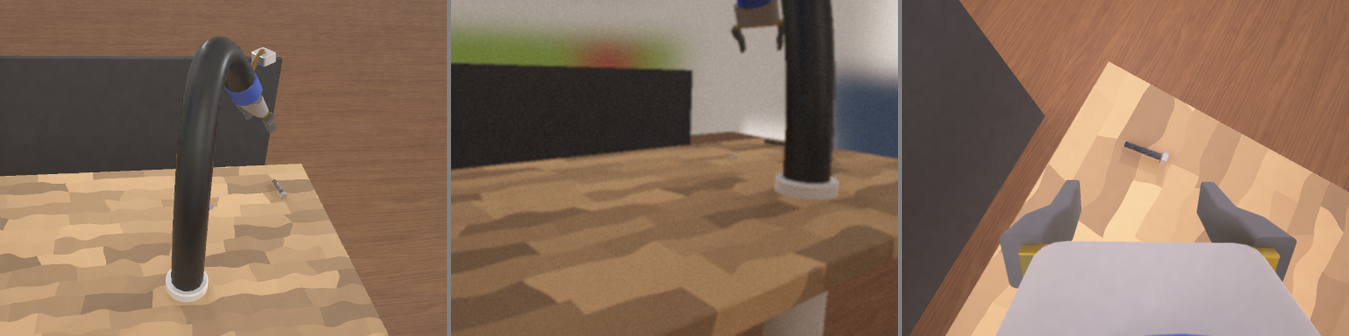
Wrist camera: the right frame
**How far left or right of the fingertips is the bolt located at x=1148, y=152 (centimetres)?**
I'd say 2.6 cm right.

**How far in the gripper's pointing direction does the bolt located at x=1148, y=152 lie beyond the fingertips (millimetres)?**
Around 215 mm forward.

